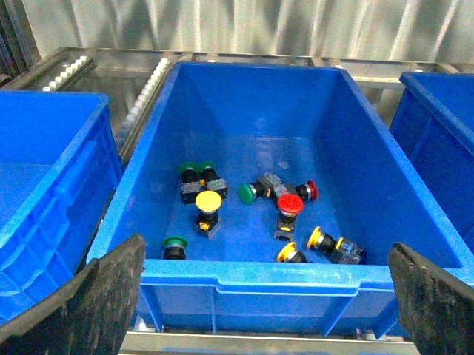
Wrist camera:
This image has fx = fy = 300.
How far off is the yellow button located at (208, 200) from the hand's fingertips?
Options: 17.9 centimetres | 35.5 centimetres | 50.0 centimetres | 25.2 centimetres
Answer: 35.5 centimetres
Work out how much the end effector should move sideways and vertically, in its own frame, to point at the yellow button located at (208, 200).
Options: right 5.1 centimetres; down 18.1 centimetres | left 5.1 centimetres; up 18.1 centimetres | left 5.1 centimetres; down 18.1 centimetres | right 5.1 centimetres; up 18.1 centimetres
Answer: left 5.1 centimetres; down 18.1 centimetres
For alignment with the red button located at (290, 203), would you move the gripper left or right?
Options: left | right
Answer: right
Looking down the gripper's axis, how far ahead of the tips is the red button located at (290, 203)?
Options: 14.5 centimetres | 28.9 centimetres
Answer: 28.9 centimetres
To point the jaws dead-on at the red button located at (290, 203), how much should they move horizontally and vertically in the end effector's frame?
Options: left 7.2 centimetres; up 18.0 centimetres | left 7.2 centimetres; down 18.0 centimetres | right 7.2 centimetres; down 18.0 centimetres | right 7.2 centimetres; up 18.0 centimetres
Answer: right 7.2 centimetres; down 18.0 centimetres
